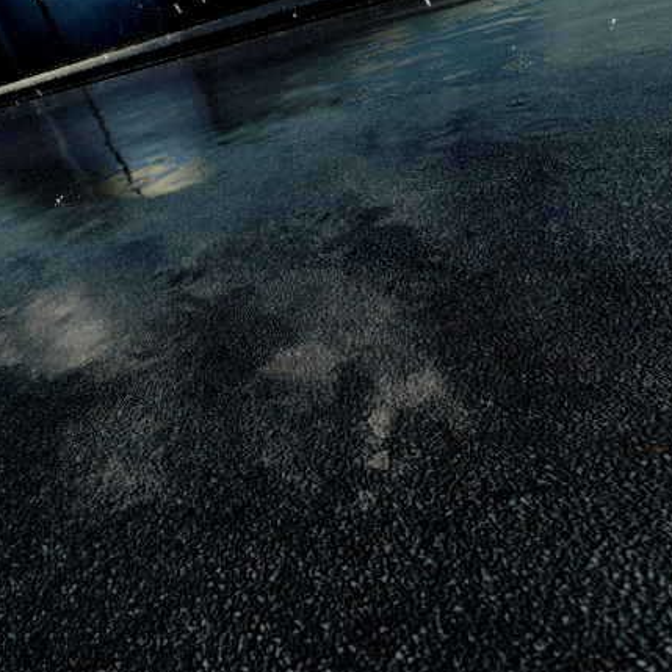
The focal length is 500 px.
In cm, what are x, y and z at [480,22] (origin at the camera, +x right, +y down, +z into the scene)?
(137, -298, 497)

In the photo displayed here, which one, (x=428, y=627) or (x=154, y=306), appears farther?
(x=154, y=306)

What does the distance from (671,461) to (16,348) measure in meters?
2.10

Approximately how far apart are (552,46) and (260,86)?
9.69 ft

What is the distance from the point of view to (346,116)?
3441mm

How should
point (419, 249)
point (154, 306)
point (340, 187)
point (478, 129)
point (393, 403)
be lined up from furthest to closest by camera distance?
1. point (478, 129)
2. point (340, 187)
3. point (154, 306)
4. point (419, 249)
5. point (393, 403)

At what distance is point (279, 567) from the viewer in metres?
0.92

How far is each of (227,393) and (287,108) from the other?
3.40m

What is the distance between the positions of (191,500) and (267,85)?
204 inches

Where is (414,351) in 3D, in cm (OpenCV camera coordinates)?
(20, 4, 132)

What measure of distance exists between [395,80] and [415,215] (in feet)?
8.06

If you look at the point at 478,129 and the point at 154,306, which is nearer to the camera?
the point at 154,306

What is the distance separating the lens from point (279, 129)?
3647 millimetres

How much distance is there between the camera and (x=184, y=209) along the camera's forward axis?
2.75 meters

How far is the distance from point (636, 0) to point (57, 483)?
16.3 feet

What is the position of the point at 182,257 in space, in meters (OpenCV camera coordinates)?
(-0.68, -0.34, 2.21)

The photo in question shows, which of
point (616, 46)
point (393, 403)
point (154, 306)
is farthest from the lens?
point (616, 46)

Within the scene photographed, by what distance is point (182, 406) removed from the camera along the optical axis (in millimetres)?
1370

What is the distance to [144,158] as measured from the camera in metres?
4.02

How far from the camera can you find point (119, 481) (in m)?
1.19

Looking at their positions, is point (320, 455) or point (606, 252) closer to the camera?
point (320, 455)

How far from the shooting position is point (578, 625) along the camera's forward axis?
0.73 m

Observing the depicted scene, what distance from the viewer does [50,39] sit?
2318 cm
